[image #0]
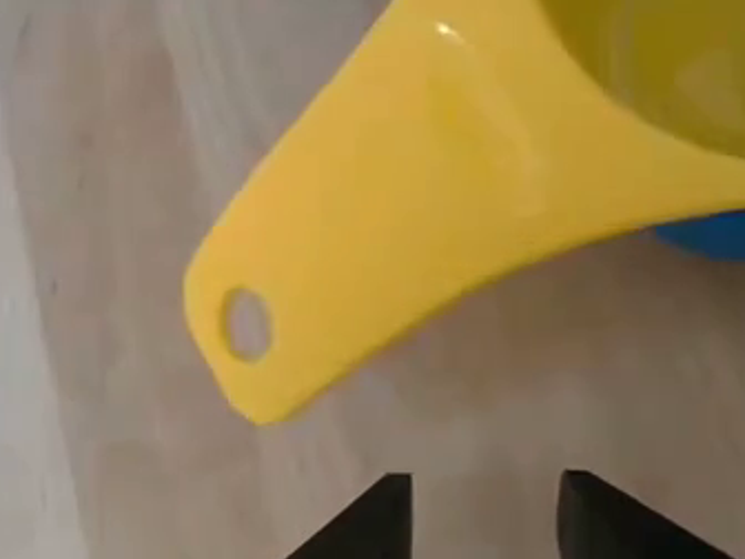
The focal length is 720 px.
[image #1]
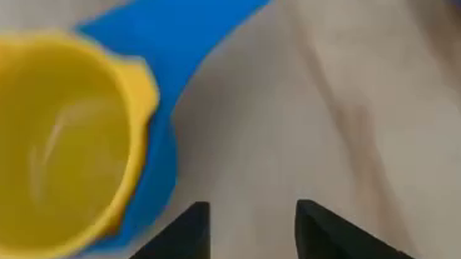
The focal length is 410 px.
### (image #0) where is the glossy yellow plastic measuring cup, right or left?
right

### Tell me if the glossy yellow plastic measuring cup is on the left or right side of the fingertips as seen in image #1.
left

